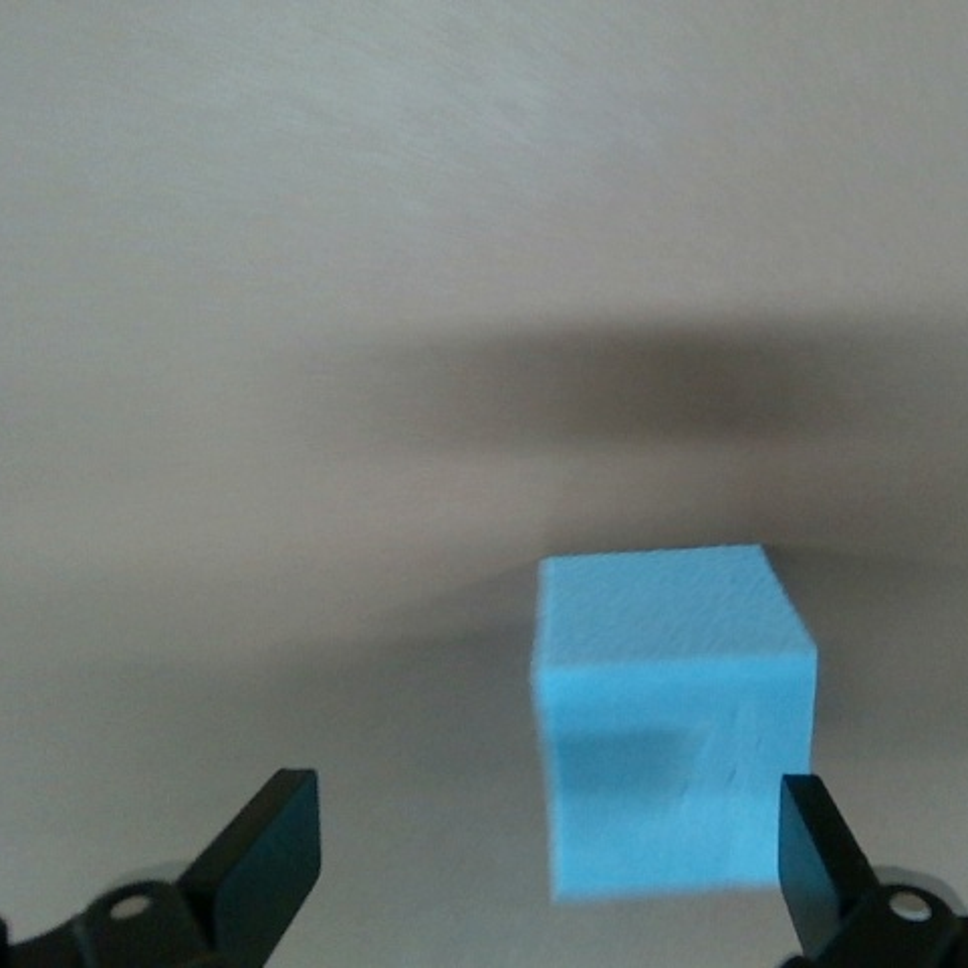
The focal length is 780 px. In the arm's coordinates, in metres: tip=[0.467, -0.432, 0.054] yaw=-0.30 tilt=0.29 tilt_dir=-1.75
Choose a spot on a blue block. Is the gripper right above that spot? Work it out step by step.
Blue block: pixel (672, 704)
Spot straight below the gripper: (552, 788)
Gap right in the image: about 0.024 m
Gap up in the image: about 0.023 m
Image right, in the arm's axes = (cos(yaw), sin(yaw)) = (cos(-0.30), sin(-0.30)) = (0.955, -0.296)
Image up, in the arm's axes = (-sin(yaw), cos(yaw)) = (0.296, 0.955)
Move = gap right * image right + gap up * image up = 0.024 * (0.955, -0.296) + 0.023 * (0.296, 0.955) = (0.030, 0.015) m
Goal = tip + move = (0.467, -0.432) + (0.030, 0.015) = (0.497, -0.417) m
Length of the move = sqrt(0.030^2 + 0.015^2) = 0.034 m
Lined up (within 0.02 m)? 0.034 >= 0.02, so no
